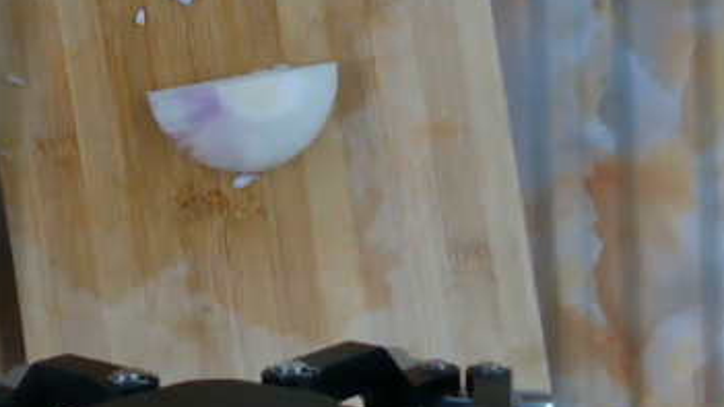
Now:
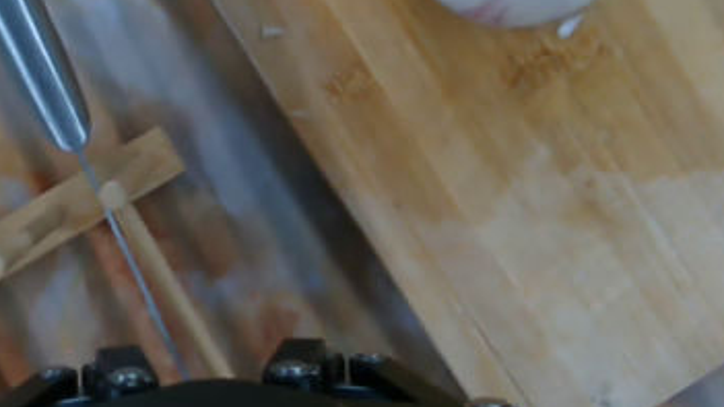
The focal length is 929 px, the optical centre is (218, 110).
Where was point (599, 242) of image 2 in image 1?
[193, 358]
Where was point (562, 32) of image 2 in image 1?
[236, 183]
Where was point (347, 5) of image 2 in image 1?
[82, 86]
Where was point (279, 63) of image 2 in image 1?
[8, 107]
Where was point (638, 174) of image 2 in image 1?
[246, 318]
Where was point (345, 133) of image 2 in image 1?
[36, 186]
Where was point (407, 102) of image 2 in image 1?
[95, 183]
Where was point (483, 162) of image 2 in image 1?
[133, 257]
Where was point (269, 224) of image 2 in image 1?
out of view
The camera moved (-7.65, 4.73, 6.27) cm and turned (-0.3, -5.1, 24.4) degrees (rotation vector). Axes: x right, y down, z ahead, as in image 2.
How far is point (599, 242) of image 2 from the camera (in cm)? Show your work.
Same point in image 1: (193, 358)
Lens distortion: small
With the camera's turn undone = (193, 358) rotated by (0.3, 5.1, -24.4) degrees = (378, 325)
Parallax in x = 378 - 599 = -221 px
Pixels from centre = 378 - 218 = 160 px
Depth = (focal length · move right - pixels from centre · move ahead) / parallax = (929 · (-7.65) - 160 · 6.27) / (-221) = (-7106.85 - 1003.2) / (-221) = -8110.05 / (-221) = 36.7 cm
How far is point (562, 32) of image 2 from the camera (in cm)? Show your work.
Same point in image 1: (236, 183)
Lens distortion: small
With the camera's turn undone = (236, 183) rotated by (0.3, 5.1, -24.4) degrees = (344, 147)
Parallax in x = 344 - 562 = -218 px
Pixels from centre = 344 - 218 = 126 px
Depth = (focal length · move right - pixels from centre · move ahead) / parallax = (929 · (-7.65) - 126 · 6.27) / (-218) = (-7106.85 - 790.02) / (-218) = -7896.87 / (-218) = 36.2 cm
